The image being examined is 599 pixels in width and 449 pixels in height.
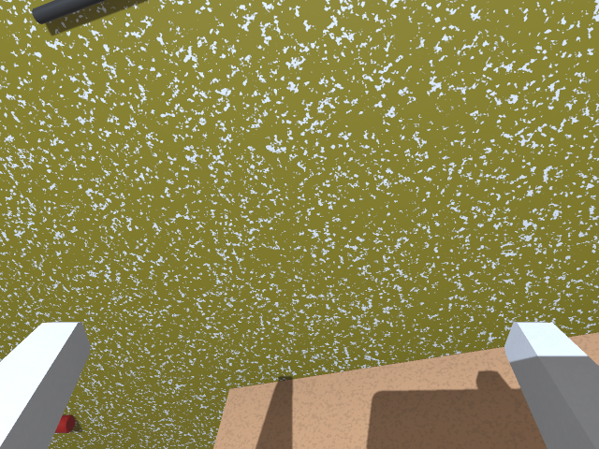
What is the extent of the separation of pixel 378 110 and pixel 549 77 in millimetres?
57

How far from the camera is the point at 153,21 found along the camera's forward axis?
0.153 meters

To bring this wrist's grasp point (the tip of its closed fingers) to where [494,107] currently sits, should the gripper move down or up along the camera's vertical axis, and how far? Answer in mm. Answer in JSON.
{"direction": "up", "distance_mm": 63}

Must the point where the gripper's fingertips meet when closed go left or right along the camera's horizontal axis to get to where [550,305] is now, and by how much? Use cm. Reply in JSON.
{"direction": "right", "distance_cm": 11.4}

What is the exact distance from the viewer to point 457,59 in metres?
0.149

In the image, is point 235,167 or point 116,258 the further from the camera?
point 116,258

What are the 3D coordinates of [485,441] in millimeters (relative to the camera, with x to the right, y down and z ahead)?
(77, 90, 185)

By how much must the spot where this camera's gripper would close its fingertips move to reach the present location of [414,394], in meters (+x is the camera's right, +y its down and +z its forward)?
(0.055, 0.059, 0.124)

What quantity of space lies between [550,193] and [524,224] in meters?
0.016

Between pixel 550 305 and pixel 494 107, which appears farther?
pixel 550 305

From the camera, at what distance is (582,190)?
170 mm

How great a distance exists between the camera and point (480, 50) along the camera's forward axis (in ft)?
0.482

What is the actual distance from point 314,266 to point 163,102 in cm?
9.4

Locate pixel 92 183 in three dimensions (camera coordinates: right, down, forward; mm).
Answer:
(-89, -17, 192)

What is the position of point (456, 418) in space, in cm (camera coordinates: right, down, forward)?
(6.9, 8.6, 19.7)

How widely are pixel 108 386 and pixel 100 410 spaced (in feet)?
0.090

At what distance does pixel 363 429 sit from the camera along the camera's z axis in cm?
20.8

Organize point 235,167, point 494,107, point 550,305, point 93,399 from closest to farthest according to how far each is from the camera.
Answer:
point 494,107
point 235,167
point 550,305
point 93,399

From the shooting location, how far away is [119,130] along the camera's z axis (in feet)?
0.579

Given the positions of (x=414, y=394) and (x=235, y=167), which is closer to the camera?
(x=235, y=167)

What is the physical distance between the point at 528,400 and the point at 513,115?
0.108m

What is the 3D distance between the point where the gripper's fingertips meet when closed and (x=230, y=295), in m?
0.134

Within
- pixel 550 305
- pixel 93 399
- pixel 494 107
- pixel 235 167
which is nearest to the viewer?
pixel 494 107

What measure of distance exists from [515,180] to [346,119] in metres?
0.069

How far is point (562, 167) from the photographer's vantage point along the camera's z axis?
166mm

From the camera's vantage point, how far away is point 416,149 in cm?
16.8

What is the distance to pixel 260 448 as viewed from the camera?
0.219m
